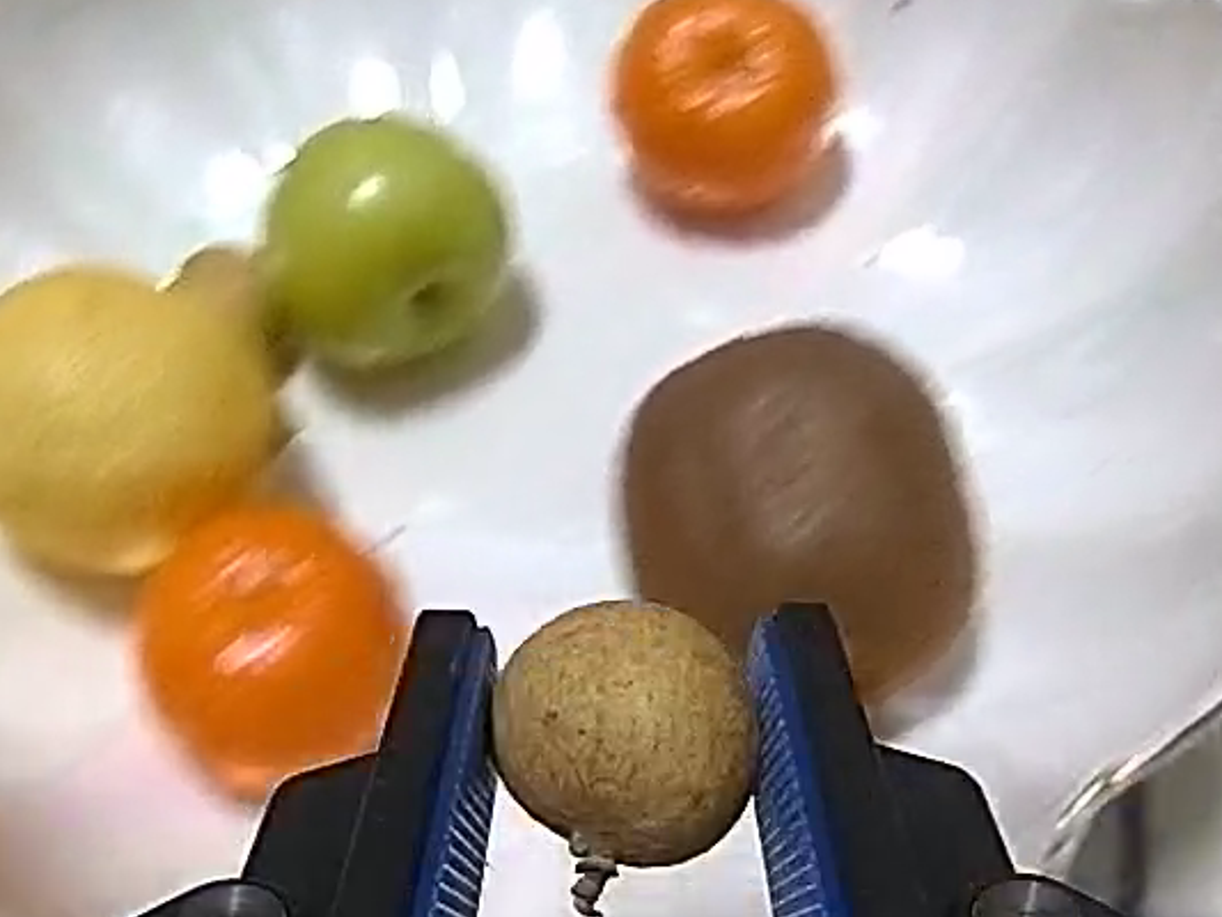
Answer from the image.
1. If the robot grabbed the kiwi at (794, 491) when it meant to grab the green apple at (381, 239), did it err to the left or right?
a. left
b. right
b
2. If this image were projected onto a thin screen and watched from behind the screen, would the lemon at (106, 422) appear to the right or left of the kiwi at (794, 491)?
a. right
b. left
a
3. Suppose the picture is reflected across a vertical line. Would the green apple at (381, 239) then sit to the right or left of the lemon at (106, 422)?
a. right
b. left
b
